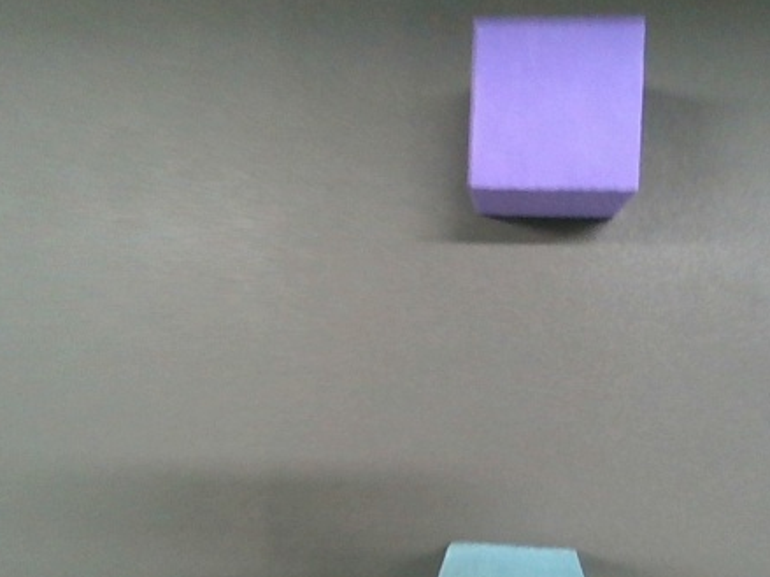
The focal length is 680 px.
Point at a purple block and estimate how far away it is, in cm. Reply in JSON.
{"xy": [555, 79], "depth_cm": 24.4}
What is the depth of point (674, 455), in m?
0.31
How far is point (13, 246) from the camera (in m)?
0.33
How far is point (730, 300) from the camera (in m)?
0.30
